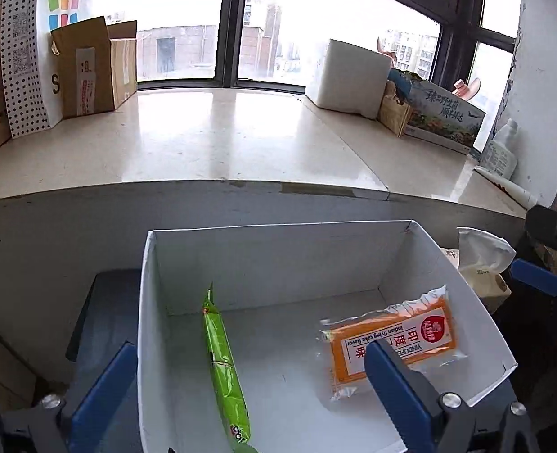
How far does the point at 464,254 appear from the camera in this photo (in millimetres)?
308

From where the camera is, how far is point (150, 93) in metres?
0.59

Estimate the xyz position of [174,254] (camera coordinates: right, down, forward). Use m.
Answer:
(-0.091, 0.024, 0.231)

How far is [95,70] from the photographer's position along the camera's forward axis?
0.40 metres

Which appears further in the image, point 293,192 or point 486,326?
point 293,192

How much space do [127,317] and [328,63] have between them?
0.63m

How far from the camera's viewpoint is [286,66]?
732mm

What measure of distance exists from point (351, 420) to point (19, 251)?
1.526 feet

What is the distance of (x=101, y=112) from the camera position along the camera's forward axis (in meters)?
0.46

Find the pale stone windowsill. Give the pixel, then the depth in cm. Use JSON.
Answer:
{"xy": [222, 138], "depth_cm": 37.3}

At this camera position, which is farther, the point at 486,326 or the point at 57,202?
the point at 57,202

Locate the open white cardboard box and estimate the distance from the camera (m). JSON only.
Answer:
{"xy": [303, 347], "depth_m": 0.276}

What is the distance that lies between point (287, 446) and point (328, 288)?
18.5 cm

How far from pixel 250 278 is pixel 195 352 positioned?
9.5 centimetres

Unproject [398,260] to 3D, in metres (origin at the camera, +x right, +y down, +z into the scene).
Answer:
(0.152, 0.039, 0.323)

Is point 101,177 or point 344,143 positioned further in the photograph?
point 344,143

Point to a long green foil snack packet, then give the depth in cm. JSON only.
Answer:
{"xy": [225, 371], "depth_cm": 17.4}

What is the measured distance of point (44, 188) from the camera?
0.755 ft

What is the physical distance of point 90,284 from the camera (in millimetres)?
320

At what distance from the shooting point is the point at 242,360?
0.829 ft
